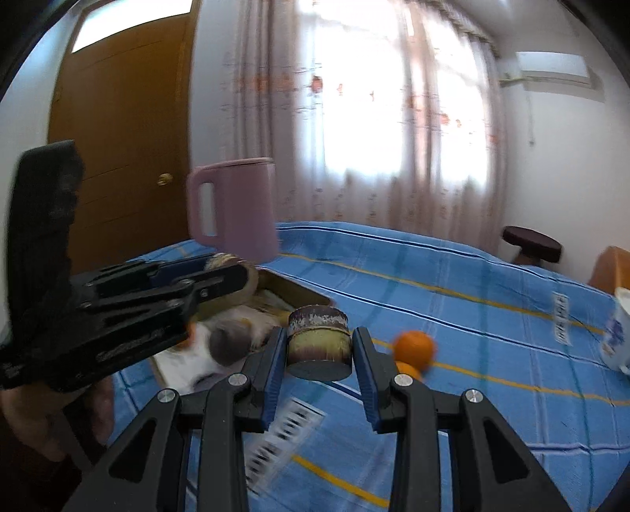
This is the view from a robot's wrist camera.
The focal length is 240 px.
<question>How far do you reckon the box near <288, 290> is from the rusty round tin near <318, 341>?
a: 21.9 cm b: 13.7 cm</question>
<answer>a</answer>
<question>Any idea how far pixel <350, 68> is from pixel <169, 334>?
a: 19.5 cm b: 37.7 cm c: 140.2 cm d: 72.7 cm</question>
<answer>c</answer>
<question>Need to know if pixel <413, 112> is further from the camera than the box near <288, 290>.
a: Yes b: No</question>
<answer>a</answer>
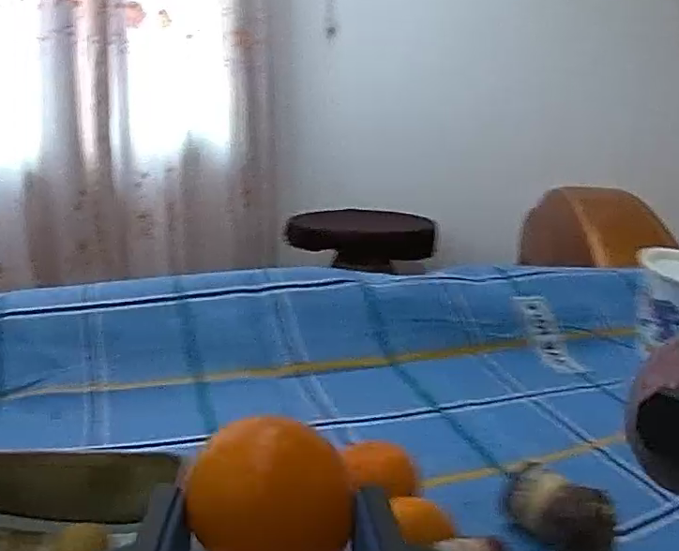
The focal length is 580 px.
<question>How far do you reckon pixel <592, 467> is from pixel <8, 28>?
a: 75.0 cm b: 40.2 cm c: 139.9 cm</question>
<answer>c</answer>
<question>Any idea how far pixel <590, 364> is from pixel <52, 244>?
a: 454.9 cm b: 128.6 cm c: 241.9 cm d: 68.4 cm</question>
<answer>b</answer>
<question>Need to know if pixel <590, 364> is further from the camera than pixel <8, 28>.
a: Yes b: No</question>
<answer>b</answer>
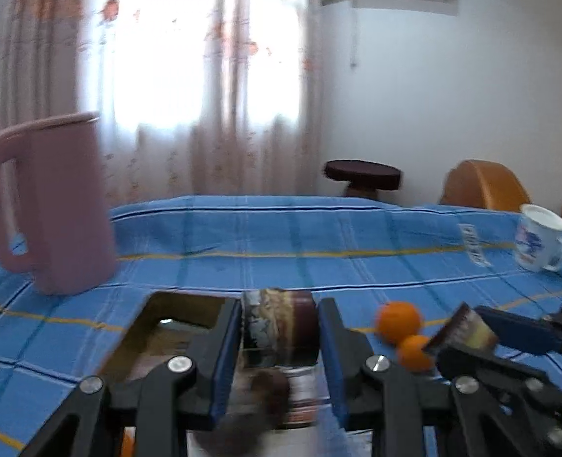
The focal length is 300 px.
<question>How far do you reckon the open gold tin box near <170, 313> is from the short brown cylinder near <281, 326>?
a: 19.2 cm b: 51.1 cm c: 31.3 cm</question>
<answer>a</answer>
<question>Any idea how far the pink jug near <52, 205> is from pixel <332, 102>?
a: 163.1 cm b: 66.5 cm c: 104.1 cm d: 255.4 cm</question>
<answer>d</answer>
<question>Need to know if the open gold tin box near <170, 313> is further from the camera than pixel <362, 79>.
a: Yes b: No</question>
<answer>b</answer>
